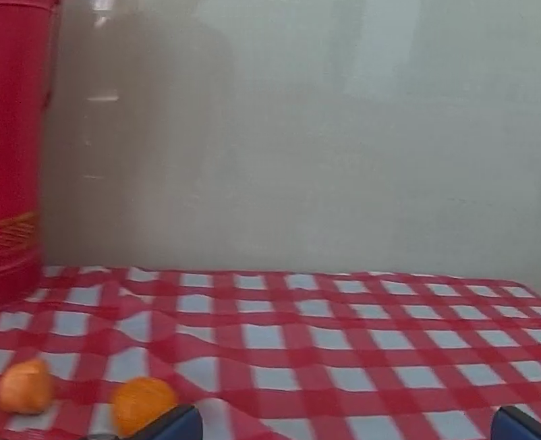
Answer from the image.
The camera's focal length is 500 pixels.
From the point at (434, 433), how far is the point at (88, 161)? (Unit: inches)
Between the point at (434, 433) and the point at (88, 161), the distance is 17.1 inches.
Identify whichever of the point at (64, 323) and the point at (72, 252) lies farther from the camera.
Of the point at (64, 323) and the point at (72, 252), the one with the larger depth is the point at (72, 252).
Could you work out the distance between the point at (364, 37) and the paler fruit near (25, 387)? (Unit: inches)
The straight-line distance between the point at (364, 37) and the paler fruit near (25, 387) is 18.8 inches.
